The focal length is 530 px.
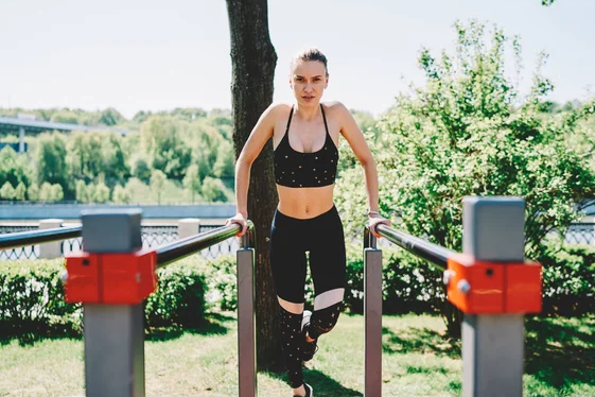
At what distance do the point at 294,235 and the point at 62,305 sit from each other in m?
5.11

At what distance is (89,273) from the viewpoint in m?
1.07

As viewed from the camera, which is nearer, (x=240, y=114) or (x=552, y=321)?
(x=240, y=114)

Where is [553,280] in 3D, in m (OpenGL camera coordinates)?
(3.86, -1.24, -8.04)

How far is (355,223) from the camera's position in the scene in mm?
7215

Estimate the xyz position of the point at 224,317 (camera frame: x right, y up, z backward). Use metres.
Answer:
(-1.05, -1.72, -7.71)

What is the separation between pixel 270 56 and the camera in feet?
17.4

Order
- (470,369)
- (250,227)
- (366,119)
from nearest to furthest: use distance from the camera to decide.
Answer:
(470,369)
(250,227)
(366,119)

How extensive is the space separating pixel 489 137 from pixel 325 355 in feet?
9.93

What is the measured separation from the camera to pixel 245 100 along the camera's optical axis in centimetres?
526

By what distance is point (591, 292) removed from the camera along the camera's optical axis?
817 cm

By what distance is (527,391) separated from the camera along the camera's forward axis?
4.93m

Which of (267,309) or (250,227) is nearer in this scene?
(250,227)

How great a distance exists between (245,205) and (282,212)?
0.85ft

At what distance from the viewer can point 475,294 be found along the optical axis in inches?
40.1

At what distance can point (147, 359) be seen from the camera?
5.68 metres

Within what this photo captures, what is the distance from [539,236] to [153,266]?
6546mm

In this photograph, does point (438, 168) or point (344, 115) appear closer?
point (344, 115)

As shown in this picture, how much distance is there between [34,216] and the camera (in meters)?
38.3

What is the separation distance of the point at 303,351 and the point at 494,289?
2108 millimetres

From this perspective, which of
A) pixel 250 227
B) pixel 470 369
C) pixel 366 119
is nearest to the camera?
pixel 470 369

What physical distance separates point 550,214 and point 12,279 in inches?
257

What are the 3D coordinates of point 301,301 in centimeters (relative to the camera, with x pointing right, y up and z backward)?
(2, -57, -296)
